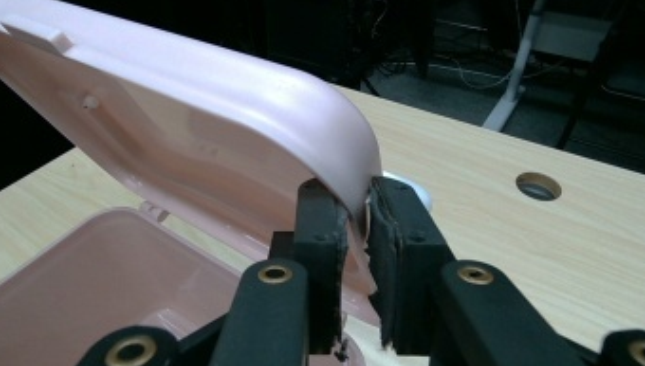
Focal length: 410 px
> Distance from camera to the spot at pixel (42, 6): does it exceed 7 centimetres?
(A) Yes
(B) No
A
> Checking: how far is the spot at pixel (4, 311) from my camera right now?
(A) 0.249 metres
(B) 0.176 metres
A
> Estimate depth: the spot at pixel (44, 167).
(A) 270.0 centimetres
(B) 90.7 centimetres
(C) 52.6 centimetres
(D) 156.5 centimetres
C
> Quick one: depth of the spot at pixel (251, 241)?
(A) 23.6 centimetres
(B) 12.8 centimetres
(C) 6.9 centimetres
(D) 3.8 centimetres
A
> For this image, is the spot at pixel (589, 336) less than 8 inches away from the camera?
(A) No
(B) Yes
A
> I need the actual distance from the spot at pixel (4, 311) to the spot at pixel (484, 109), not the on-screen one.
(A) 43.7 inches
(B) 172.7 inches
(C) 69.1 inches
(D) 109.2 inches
C
